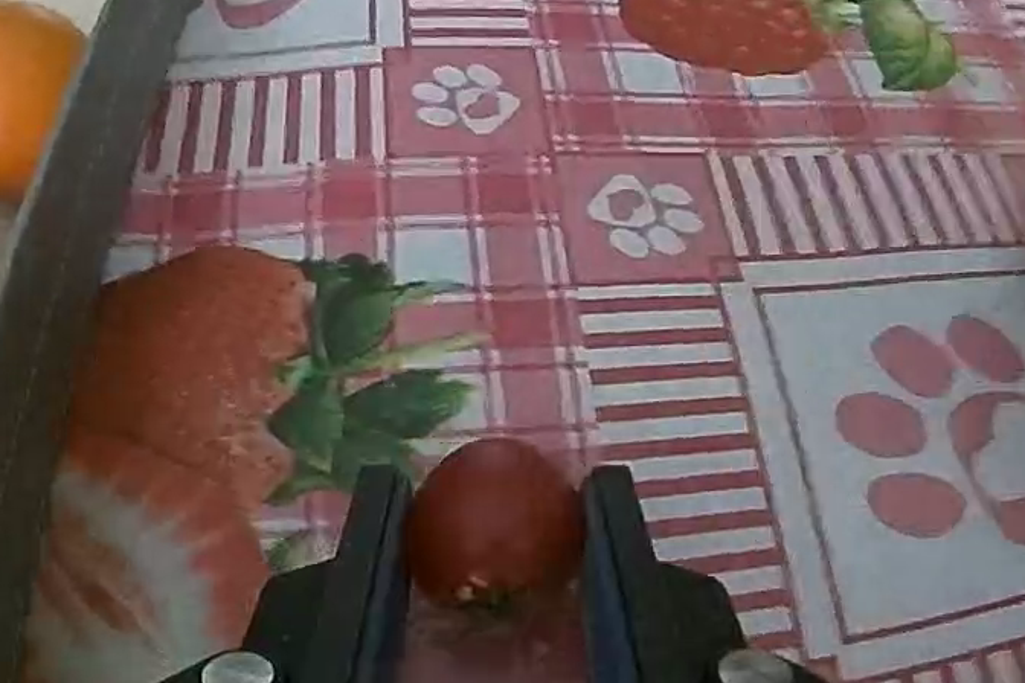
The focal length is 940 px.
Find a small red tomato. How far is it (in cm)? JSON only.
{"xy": [494, 523], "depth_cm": 10.9}
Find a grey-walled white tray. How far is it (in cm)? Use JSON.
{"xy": [87, 169], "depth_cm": 13.4}
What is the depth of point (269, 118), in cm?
17.1
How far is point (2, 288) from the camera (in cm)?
10.4
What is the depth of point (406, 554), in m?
0.109
